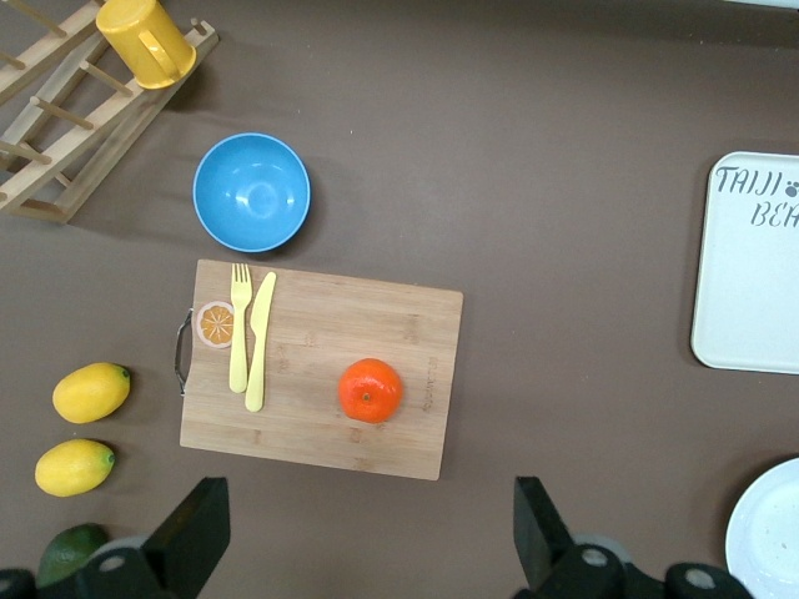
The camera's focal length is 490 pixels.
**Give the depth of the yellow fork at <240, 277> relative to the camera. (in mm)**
~595 millimeters

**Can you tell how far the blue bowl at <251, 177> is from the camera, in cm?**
~59.2 centimeters

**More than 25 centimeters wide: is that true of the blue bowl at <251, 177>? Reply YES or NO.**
NO

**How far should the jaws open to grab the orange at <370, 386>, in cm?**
~7.3 centimeters

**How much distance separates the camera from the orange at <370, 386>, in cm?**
~54.6 centimeters

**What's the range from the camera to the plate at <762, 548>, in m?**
~0.611 meters

